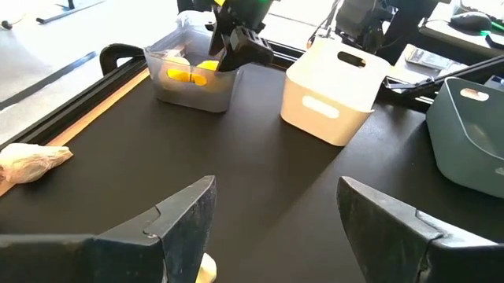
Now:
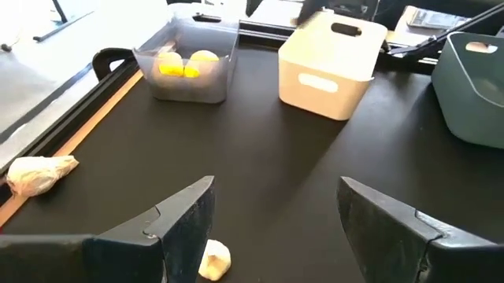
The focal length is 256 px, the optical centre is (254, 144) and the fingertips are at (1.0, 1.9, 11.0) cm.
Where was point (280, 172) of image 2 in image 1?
[275, 188]
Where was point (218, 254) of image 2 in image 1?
[205, 267]
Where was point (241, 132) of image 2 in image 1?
[240, 144]
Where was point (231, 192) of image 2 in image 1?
[225, 202]
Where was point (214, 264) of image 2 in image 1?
[200, 275]
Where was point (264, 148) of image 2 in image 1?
[260, 163]
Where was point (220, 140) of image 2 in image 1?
[219, 149]
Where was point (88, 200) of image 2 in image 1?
[78, 194]
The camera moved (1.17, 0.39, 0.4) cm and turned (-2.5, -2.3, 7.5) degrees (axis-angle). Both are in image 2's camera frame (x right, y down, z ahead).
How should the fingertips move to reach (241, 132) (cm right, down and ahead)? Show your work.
In image 1: (240, 144)
Lens distortion: small
Without the rotation = (240, 144) rotated by (2.5, 2.3, -7.5) degrees = (250, 134)
Parallax in x = 250 - 241 = 9 px, too small to triangulate
Depth: about 36.7 cm
Right of the camera = (x - centre x) * depth / focal length = (241 - 254) * 36.7 / 256 = -1.9 cm
Down from the camera = (y - centre y) * depth / focal length = (132 - 144) * 36.7 / 256 = -1.7 cm
Offset = (right, down, depth) - fingertips = (-1.9, -1.7, 36.7) - (1.0, 1.9, 11.0) = (-2.9, -3.6, 25.7) cm
Between the fingers? no
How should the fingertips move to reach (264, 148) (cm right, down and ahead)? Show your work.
In image 1: (260, 163)
Lens distortion: small
Without the rotation = (260, 163) rotated by (2.5, 2.3, -7.5) degrees = (272, 150)
Parallax in x = 272 - 264 = 8 px, too small to triangulate
Depth: about 34.8 cm
Right of the camera: about 1.4 cm
Down from the camera: about 0.7 cm
Offset = (right, down, depth) - fingertips = (1.4, 0.7, 34.8) - (1.0, 1.9, 11.0) = (0.4, -1.2, 23.8) cm
Between the fingers? no
